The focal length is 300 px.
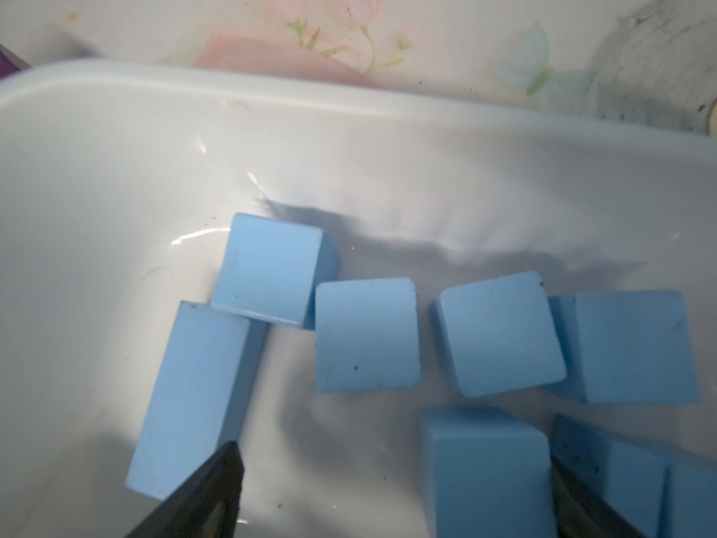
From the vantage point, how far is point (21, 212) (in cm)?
8.9

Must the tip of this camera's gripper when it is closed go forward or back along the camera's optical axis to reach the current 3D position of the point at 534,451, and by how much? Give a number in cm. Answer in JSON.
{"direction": "back", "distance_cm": 2.0}

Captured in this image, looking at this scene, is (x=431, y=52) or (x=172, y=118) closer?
(x=172, y=118)

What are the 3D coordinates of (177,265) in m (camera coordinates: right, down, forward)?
(-0.074, -0.001, 0.128)

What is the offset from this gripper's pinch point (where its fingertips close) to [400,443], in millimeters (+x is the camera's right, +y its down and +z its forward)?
(10, 6, 14)

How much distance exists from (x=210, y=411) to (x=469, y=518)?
83 mm

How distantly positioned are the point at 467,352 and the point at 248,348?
0.074 metres

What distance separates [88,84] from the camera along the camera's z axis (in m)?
0.084

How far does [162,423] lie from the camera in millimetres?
102

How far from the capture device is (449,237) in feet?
0.370

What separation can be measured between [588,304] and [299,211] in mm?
102

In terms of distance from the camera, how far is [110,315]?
119 mm

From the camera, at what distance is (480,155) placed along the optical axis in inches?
3.12

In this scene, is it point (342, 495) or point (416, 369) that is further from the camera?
point (342, 495)

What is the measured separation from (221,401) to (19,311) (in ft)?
0.200

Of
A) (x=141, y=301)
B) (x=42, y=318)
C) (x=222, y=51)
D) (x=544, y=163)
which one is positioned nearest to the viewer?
(x=544, y=163)

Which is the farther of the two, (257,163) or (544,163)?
(257,163)

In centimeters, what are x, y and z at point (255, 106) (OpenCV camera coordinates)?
(-2.6, -3.9, 8.1)

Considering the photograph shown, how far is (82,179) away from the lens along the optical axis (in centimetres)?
10.0

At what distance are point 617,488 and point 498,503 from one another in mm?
38

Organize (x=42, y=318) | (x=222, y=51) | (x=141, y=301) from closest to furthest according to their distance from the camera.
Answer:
(x=42, y=318) → (x=141, y=301) → (x=222, y=51)

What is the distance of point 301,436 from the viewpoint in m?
0.112

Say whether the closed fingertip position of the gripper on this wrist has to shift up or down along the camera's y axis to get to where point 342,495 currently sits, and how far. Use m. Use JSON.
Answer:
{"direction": "down", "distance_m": 0.022}

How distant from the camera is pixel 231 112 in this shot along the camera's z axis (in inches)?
3.35

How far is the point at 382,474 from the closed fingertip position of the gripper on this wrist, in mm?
20

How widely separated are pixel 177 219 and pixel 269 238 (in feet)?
0.175

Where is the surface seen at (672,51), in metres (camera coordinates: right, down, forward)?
(0.140, -0.090, 0.130)
